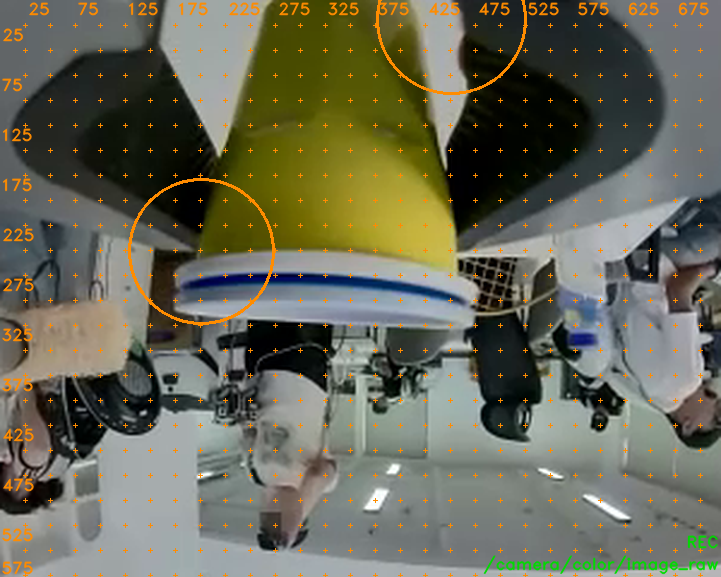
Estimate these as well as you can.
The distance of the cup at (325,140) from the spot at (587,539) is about 505 cm.
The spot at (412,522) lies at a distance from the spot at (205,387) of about 314 cm.
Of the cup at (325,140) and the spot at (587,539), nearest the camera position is the cup at (325,140).
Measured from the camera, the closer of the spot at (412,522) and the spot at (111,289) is the spot at (111,289).
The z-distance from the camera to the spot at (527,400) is 118 cm.
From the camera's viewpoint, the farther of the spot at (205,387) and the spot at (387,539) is the spot at (387,539).
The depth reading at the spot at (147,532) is 215 cm.
